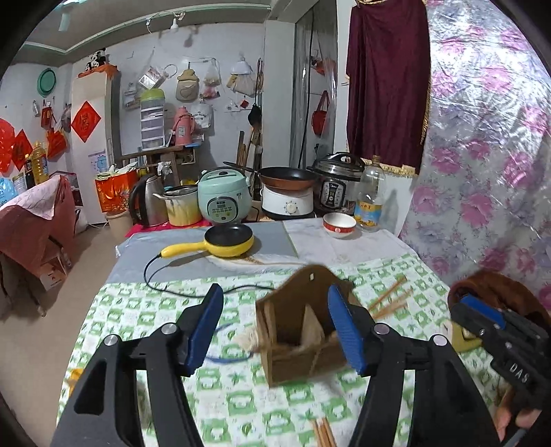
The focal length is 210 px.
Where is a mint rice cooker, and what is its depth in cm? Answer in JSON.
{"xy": [222, 188], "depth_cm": 74.8}
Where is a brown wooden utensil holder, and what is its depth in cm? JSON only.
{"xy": [280, 312], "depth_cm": 26.9}
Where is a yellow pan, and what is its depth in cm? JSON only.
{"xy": [224, 239], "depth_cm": 60.8}
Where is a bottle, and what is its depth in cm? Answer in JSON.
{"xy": [368, 210], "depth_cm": 73.8}
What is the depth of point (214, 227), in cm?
66.8
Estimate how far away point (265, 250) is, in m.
0.648
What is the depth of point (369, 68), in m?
0.725
